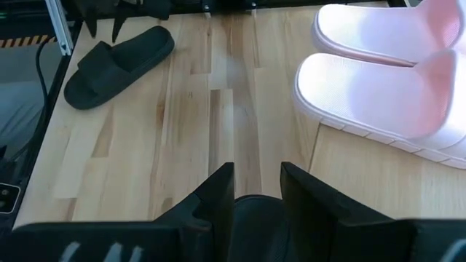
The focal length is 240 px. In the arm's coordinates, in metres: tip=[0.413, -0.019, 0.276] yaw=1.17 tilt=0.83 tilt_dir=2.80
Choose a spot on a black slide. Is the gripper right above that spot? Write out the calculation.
Black slide: pixel (112, 66)
Spot straight below the gripper: (257, 208)
Gap right in the picture ~ -0.257 m
Gap up in the picture ~ 0.268 m
Picture right, in the arm's axes = (cos(yaw), sin(yaw)) = (cos(1.17), sin(1.17)) = (0.390, 0.921)
Picture up, in the arm's axes = (-sin(yaw), cos(yaw)) = (-0.921, 0.390)
Move = gap right * picture right + gap up * picture up = -0.257 * (0.390, 0.921) + 0.268 * (-0.921, 0.390) = (-0.347, -0.132) m
Goal = tip + move = (0.413, -0.019) + (-0.347, -0.132) = (0.066, -0.151) m
Length of the move = sqrt((-0.347)**2 + (-0.132)**2) = 0.371 m
Lined up (within 0.02 m)? 0.371 >= 0.02, so no
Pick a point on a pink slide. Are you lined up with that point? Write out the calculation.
Pink slide: pixel (394, 36)
Spot straight below the gripper: (257, 208)
Gap right in the picture ~ 0.161 m
Gap up in the picture ~ 0.184 m
Picture right, in the arm's axes = (cos(yaw), sin(yaw)) = (cos(1.17), sin(1.17)) = (0.390, 0.921)
Picture up, in the arm's axes = (-sin(yaw), cos(yaw)) = (-0.921, 0.390)
Move = gap right * picture right + gap up * picture up = 0.161 * (0.390, 0.921) + 0.184 * (-0.921, 0.390) = (-0.107, 0.220) m
Goal = tip + move = (0.413, -0.019) + (-0.107, 0.220) = (0.306, 0.201) m
Length of the move = sqrt((-0.107)**2 + 0.220**2) = 0.245 m
Lined up (within 0.02 m)? 0.245 >= 0.02, so no
